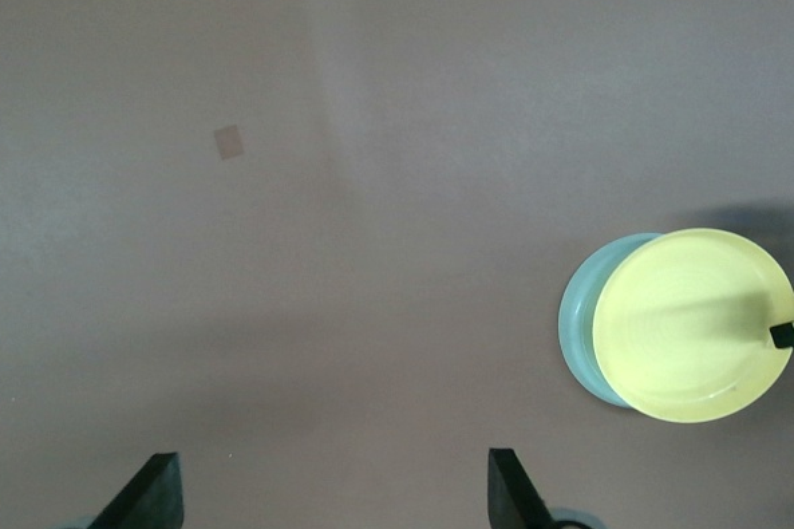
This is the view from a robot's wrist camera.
Does the yellow plate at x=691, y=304 appear on the left or right relative to the tool tip?
A. left
B. right

B

How far in front of the tool tip does the yellow plate sit along the tool axis, ignoring sideways offset?
A. 0.589m
B. 0.281m

B

